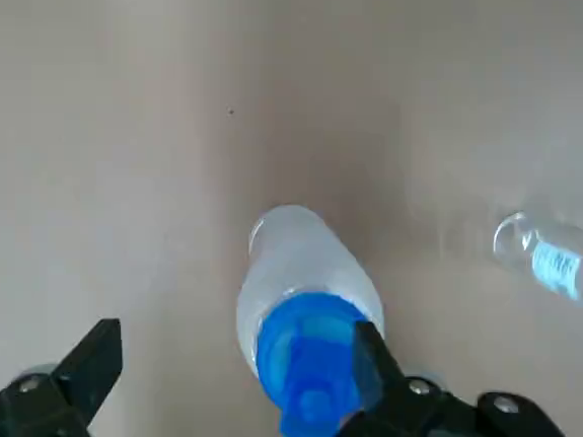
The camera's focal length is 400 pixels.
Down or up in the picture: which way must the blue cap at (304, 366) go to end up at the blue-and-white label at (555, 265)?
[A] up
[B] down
[A]
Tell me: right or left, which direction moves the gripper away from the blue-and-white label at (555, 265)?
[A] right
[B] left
[B]
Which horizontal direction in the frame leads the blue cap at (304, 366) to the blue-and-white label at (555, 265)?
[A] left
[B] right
[B]
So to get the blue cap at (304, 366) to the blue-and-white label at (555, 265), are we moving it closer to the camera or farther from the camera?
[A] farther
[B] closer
[A]
